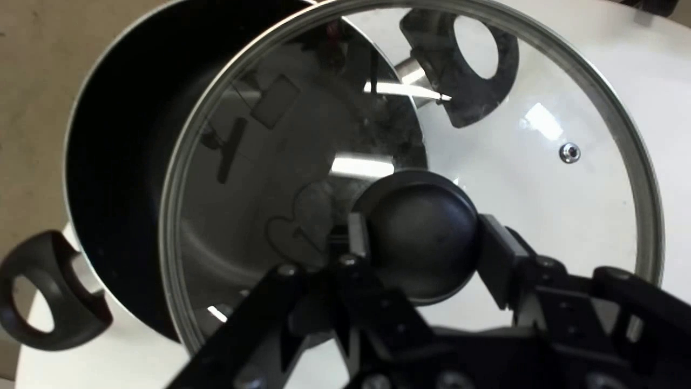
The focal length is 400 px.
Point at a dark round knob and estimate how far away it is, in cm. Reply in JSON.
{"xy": [418, 211], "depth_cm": 16.5}
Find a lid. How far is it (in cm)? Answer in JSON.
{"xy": [375, 89], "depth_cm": 22.4}
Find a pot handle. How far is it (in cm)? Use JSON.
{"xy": [39, 260], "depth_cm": 26.5}
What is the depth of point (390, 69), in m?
0.227
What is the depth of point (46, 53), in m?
1.084
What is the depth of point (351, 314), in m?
0.099
